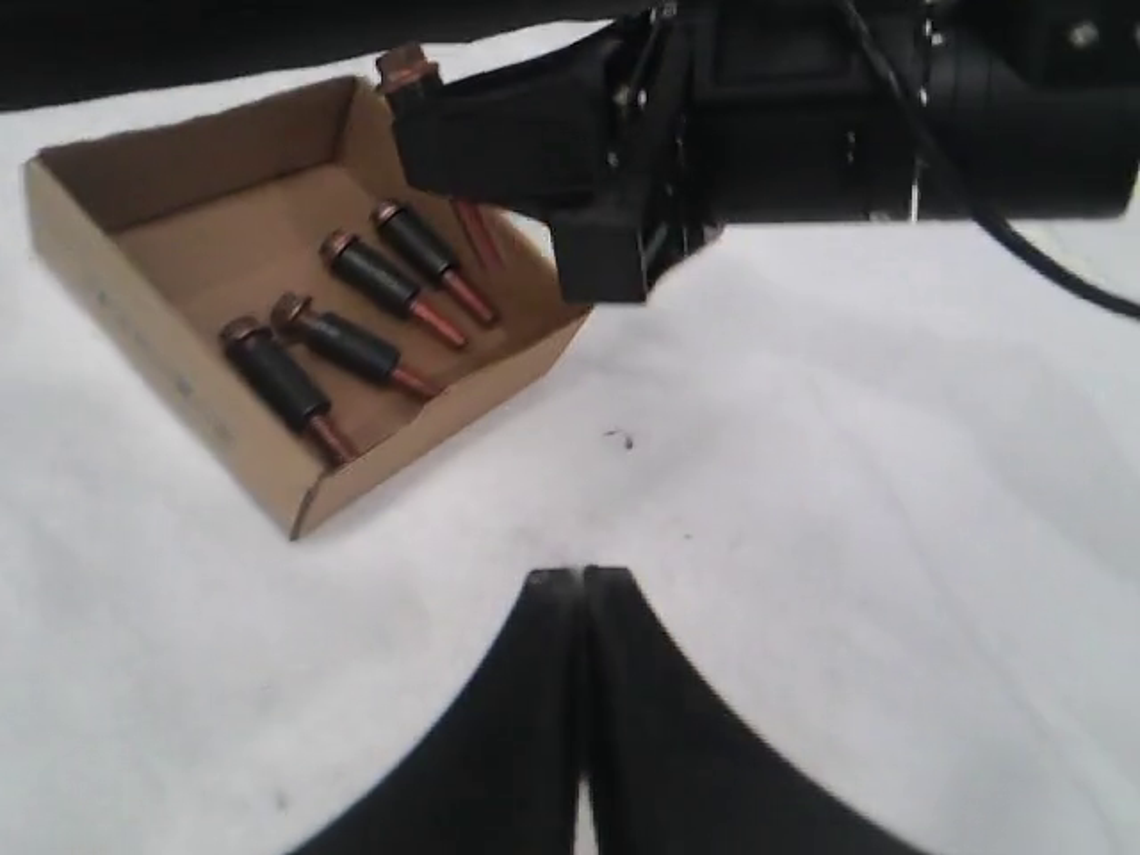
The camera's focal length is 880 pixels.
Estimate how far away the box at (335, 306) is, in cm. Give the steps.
Physical span ≈ 15.4 cm
Endpoints: (178, 125), (448, 437)
Apparent span = √((448 - 178)² + (437 - 125)²) = 413 px
Depth = focal length · physical span / apparent span = 880 · 15.4 / 413 = 32.8 cm
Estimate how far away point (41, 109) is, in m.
0.36
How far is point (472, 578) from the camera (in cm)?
32.7
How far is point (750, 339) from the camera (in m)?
0.47
